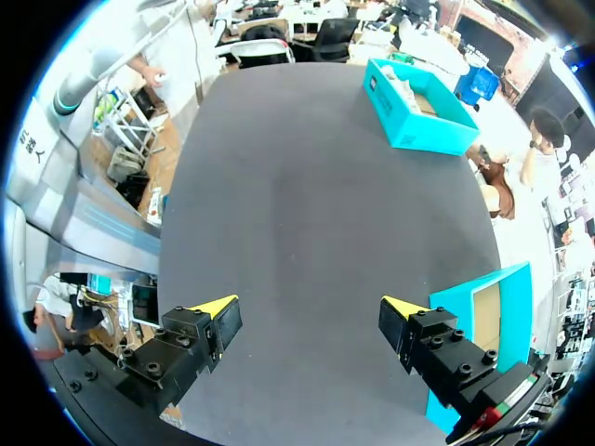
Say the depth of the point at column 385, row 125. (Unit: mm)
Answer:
511 mm.
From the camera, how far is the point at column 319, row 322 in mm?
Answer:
355 mm.
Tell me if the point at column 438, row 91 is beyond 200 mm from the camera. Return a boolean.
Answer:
True
